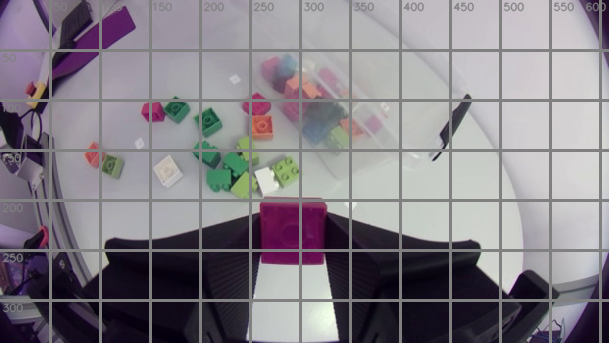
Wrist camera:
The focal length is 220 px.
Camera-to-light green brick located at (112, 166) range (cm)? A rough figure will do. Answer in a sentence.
The light green brick located at (112, 166) sits about 25 centimeters away.
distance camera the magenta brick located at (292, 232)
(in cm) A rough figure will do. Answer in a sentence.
The magenta brick located at (292, 232) sits about 10 centimeters away.
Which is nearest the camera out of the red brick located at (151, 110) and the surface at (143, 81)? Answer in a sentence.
That's the red brick located at (151, 110).
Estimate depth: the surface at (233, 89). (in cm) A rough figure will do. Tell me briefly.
Around 34 centimeters.
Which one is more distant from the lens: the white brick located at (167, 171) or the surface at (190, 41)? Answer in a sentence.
The surface at (190, 41) is the farther one.
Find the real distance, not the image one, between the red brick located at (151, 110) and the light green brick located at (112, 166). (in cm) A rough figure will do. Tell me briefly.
Approximately 11 centimeters.
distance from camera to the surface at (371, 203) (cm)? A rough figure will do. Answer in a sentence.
I'd say 31 centimeters.
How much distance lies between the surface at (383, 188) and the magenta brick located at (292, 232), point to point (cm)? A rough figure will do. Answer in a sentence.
It's about 27 centimeters.
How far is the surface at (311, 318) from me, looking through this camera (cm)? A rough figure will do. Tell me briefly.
24 centimeters or so.
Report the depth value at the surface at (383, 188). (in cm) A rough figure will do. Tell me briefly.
Estimated at 32 centimeters.
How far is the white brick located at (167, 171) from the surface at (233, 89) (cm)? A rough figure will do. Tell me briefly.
roughly 17 centimeters
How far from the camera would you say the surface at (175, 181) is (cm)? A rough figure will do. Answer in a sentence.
I'd estimate 27 centimeters.
